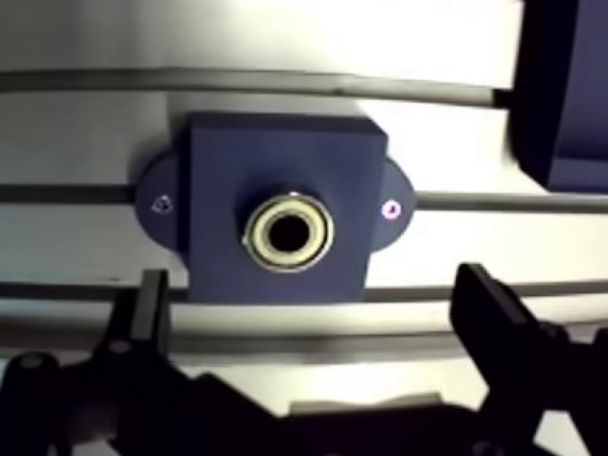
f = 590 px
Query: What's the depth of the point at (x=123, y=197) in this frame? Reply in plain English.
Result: 0.244 metres, roughly.
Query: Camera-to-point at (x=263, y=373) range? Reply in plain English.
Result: It's roughly 0.282 metres from the lens.
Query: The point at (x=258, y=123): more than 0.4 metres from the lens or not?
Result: nope
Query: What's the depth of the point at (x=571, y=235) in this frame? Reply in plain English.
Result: It's roughly 0.291 metres from the lens.
